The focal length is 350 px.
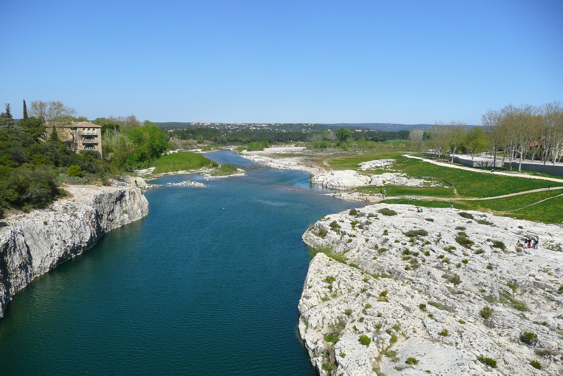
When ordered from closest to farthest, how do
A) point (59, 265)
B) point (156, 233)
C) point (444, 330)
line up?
1. point (444, 330)
2. point (59, 265)
3. point (156, 233)

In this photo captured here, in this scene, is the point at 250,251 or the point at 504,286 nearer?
the point at 504,286

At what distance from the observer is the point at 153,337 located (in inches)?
1102

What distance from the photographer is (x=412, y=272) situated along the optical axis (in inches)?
1366

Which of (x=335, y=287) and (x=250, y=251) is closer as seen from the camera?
(x=335, y=287)

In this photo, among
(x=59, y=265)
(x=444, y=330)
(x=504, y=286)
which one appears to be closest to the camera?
(x=444, y=330)

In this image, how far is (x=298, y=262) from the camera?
141 ft

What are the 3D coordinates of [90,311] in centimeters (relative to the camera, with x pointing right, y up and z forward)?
(-1728, -1113, 3177)

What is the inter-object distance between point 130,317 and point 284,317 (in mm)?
13461

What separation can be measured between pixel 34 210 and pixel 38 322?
17255 mm

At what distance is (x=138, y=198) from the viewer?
211 feet

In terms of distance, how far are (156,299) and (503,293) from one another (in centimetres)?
3117

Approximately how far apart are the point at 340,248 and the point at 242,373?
2271cm

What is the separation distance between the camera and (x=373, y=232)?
45156 mm

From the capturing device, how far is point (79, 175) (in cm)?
6322

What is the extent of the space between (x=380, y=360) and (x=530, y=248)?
80.6 feet

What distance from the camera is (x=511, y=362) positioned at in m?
21.8

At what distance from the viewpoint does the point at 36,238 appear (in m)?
38.3

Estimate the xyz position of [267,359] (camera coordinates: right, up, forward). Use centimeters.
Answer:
(-103, -1255, 2575)

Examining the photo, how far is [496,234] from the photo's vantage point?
134 ft

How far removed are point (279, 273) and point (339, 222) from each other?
14582 millimetres

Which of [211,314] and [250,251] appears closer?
[211,314]

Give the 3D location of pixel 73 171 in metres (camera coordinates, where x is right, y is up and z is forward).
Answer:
(-36.64, 2.88, 61.94)
